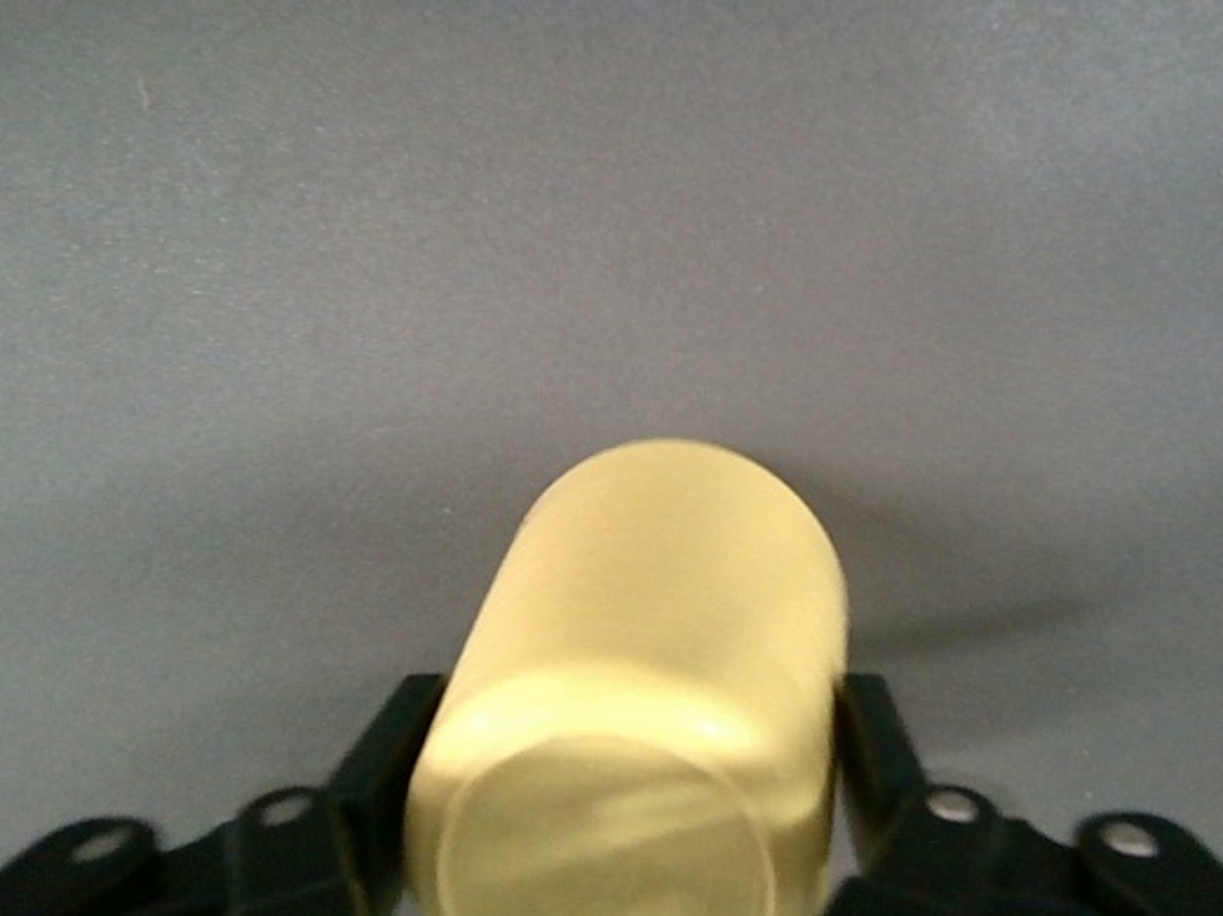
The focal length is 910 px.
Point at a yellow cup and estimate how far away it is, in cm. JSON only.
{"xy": [618, 802], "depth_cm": 11.5}
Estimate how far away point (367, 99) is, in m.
0.175
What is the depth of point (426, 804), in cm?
11.8
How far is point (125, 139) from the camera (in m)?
0.178
